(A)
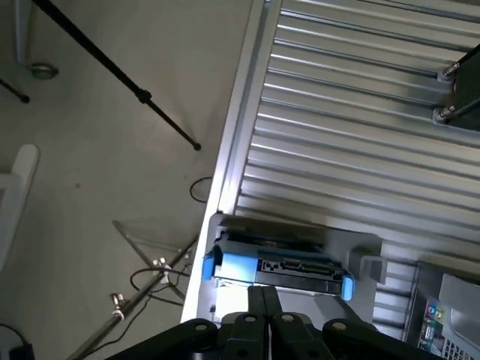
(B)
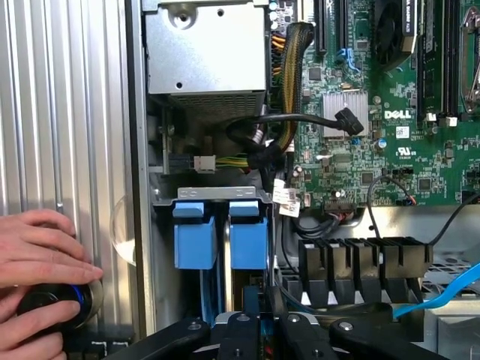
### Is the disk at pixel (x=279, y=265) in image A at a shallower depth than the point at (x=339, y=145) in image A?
Yes.

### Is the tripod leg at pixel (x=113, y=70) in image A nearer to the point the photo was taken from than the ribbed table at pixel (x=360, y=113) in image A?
No.

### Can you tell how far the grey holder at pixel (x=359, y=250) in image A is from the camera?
35.3 cm.

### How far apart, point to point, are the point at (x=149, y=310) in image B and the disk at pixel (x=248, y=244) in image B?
6.5 cm.

